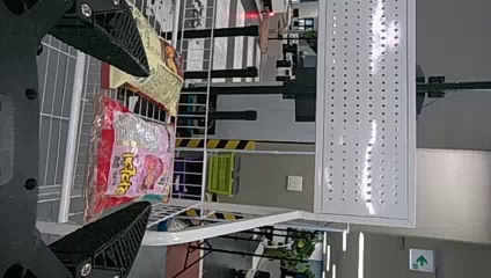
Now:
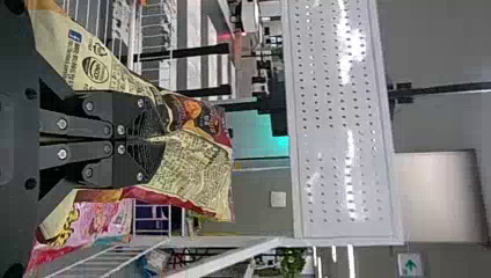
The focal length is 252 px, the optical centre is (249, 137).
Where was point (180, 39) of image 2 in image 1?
[208, 19]
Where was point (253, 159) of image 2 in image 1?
[273, 142]
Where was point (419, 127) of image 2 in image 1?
[448, 124]
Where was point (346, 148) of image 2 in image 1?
[370, 136]
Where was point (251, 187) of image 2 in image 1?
[269, 169]
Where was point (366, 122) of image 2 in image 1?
[392, 111]
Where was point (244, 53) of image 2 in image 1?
[271, 36]
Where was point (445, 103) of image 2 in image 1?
[480, 100]
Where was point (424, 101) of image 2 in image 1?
[456, 97]
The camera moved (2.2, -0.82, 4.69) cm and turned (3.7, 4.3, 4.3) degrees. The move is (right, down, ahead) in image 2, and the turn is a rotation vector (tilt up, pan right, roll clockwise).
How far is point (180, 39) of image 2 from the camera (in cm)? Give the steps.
Same point in image 1: (208, 19)
Lens distortion: small
Corrected for the turn = (208, 19) rotated by (-3.7, -4.3, -4.3) degrees = (182, 41)
Parallax in x = 182 - 180 = 2 px, too small to triangulate
Depth ≈ 318.6 cm
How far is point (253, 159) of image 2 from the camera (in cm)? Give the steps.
Same point in image 1: (273, 142)
Lens distortion: small
Corrected for the turn = (273, 142) rotated by (-3.7, -4.3, -4.3) degrees = (255, 157)
Parallax in x = 255 - 253 = 2 px, too small to triangulate
Depth ≈ 222.0 cm
